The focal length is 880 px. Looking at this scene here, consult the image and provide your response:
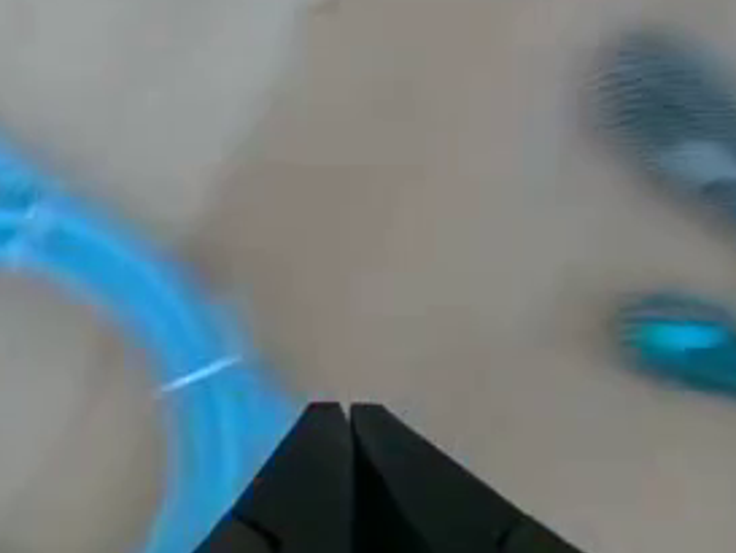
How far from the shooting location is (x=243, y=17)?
23.5 centimetres

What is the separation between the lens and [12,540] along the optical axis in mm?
238

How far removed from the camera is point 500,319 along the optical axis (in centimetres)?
25.6

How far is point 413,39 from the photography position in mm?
243

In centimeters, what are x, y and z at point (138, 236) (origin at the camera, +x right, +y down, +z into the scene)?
(-6.3, -1.1, 23.5)

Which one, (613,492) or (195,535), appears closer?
(195,535)

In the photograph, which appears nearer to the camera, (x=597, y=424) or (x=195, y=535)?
(x=195, y=535)

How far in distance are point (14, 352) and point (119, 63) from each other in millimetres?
85

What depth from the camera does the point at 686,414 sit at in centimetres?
26.9

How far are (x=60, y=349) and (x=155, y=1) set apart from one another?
9.9cm

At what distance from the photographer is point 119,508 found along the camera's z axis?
0.796 ft

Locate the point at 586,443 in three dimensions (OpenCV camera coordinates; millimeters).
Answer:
(63, 49, 265)

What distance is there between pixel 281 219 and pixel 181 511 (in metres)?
0.08

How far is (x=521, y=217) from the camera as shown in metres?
0.25

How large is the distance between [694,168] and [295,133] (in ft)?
0.37

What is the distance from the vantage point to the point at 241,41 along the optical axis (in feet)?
0.77

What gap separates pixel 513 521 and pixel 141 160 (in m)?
0.18

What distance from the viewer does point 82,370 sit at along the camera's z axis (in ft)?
0.78

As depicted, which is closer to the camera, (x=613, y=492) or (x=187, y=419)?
(x=187, y=419)

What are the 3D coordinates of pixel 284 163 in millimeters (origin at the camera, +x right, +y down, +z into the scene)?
(-24, -31, 241)
